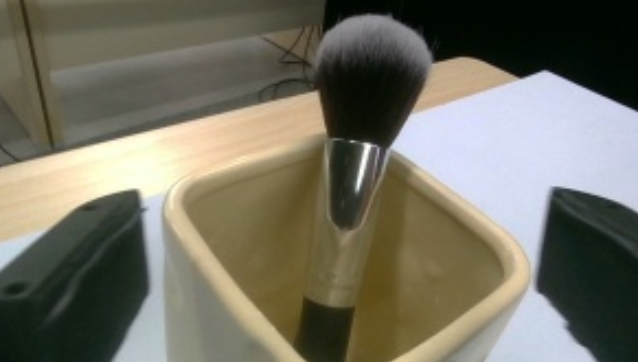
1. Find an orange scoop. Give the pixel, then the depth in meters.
no orange scoop visible
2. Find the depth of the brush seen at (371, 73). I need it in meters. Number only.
0.14
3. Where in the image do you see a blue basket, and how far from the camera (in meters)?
not in the image
